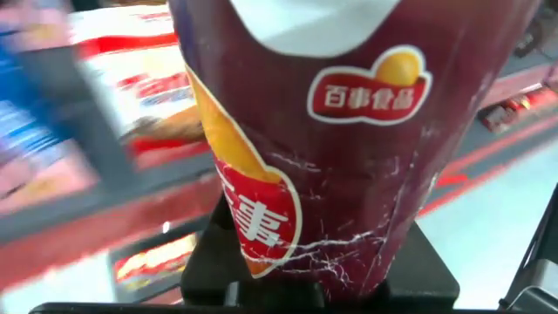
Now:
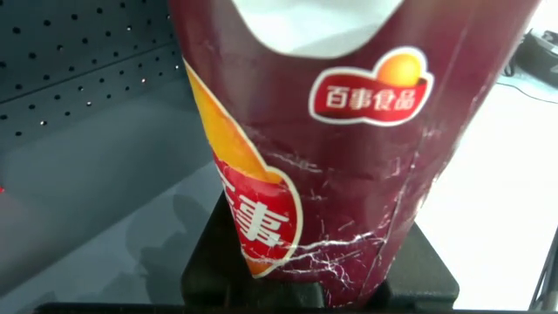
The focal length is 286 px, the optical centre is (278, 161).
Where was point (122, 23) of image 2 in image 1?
out of view
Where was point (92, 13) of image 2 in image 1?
out of view
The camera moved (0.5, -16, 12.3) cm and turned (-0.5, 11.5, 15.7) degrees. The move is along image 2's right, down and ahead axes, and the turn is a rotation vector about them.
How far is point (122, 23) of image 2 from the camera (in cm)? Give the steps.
Match in image 1: out of view, so can't triangulate
Depth ≈ 29.9 cm
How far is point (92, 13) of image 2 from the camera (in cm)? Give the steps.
Match in image 1: out of view, so can't triangulate
Depth ≈ 27.2 cm
